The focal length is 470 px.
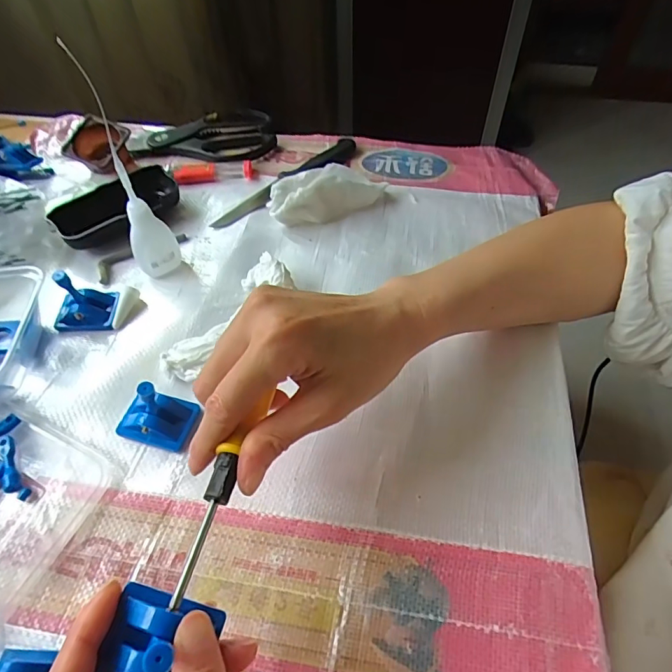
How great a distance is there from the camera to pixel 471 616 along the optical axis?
236 mm

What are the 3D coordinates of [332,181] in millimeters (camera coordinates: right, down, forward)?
(-3, -134, 411)

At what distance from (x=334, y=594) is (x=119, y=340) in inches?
9.20

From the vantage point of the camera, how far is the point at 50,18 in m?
0.88

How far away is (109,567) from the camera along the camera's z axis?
0.846ft

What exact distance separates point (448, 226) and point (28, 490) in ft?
1.22

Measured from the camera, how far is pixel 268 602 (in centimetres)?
24.3

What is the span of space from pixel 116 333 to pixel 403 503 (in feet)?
0.80

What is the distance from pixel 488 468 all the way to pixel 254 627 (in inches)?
6.19

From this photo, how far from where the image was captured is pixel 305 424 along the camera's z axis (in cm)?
22.7

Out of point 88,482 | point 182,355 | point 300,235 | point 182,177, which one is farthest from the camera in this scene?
point 182,177

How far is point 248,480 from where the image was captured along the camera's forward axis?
0.703ft

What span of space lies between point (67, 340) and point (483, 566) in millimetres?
326

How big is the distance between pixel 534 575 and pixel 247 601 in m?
0.15

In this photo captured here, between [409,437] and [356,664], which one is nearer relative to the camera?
[356,664]

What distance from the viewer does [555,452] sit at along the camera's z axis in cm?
29.1

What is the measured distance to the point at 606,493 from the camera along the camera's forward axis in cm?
43.3

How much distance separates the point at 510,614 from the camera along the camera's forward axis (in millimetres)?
235

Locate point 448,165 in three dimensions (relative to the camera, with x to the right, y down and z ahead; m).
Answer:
(0.116, -0.175, 0.484)

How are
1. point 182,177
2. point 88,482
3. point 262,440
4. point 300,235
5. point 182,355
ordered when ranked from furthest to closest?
point 182,177, point 300,235, point 182,355, point 88,482, point 262,440

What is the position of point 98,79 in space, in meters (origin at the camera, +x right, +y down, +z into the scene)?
(-0.486, -0.526, 0.967)

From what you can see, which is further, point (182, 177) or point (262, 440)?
point (182, 177)

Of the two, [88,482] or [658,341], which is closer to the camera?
[88,482]
